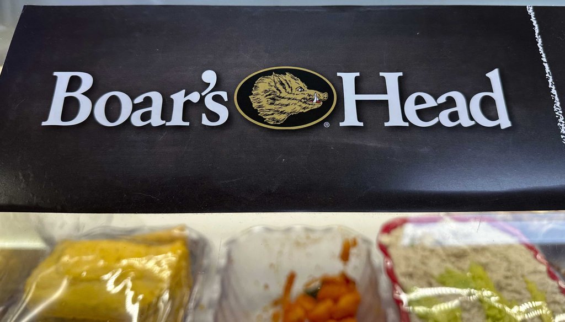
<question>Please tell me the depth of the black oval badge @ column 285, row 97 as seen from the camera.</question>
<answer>0.41 m</answer>
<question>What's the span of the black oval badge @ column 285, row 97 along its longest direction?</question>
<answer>0.07 m</answer>
